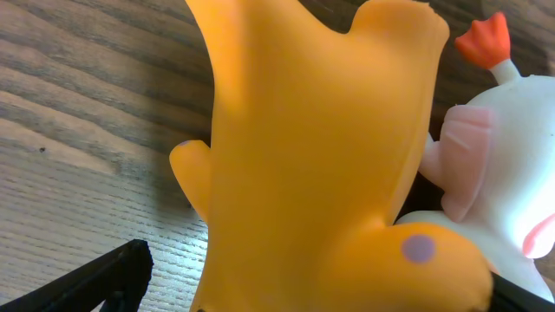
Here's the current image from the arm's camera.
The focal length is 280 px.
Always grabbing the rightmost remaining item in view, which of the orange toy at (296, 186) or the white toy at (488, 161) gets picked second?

the orange toy

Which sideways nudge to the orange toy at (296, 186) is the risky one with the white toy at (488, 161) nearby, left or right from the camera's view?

right

